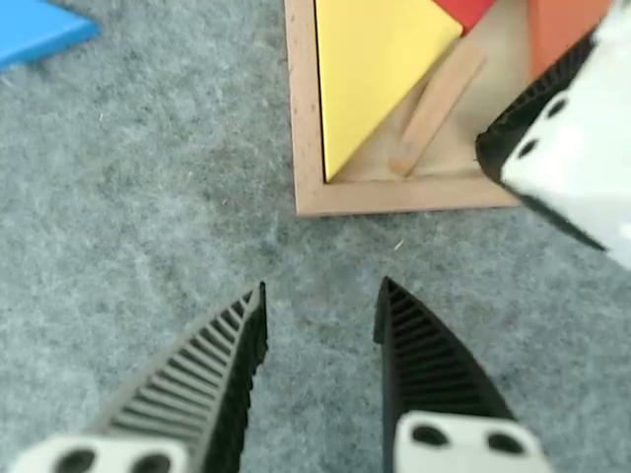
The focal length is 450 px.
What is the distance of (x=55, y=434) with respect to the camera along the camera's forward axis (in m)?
0.16

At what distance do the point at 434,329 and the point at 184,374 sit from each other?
0.06 m

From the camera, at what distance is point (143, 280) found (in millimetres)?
153

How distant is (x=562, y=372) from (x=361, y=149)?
0.318ft

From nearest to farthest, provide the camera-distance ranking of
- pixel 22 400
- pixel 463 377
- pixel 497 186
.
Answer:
1. pixel 463 377
2. pixel 497 186
3. pixel 22 400

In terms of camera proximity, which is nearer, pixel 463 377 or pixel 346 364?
pixel 463 377

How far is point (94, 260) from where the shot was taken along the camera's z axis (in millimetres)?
154

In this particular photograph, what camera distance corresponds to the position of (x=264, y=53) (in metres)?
0.15

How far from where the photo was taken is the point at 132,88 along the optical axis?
154mm

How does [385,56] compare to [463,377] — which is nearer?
[463,377]

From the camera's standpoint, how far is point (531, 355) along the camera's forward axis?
0.14 metres

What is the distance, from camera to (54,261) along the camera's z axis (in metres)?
0.15

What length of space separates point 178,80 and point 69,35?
38 millimetres

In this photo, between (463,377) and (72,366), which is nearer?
(463,377)

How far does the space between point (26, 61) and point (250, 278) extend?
4.15 inches

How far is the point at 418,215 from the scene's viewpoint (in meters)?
0.15

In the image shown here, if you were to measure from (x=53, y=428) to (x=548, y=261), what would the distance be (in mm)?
175

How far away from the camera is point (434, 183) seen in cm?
13.6

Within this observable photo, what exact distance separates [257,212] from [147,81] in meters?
0.06

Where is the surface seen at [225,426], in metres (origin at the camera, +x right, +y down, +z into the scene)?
(-0.015, 0.037, 0.085)

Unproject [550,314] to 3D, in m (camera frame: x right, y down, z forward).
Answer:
(0.078, 0.026, 0.143)

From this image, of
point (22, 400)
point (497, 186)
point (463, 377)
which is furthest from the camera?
point (22, 400)

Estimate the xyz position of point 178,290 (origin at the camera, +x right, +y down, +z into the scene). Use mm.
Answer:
(-43, 20, 152)
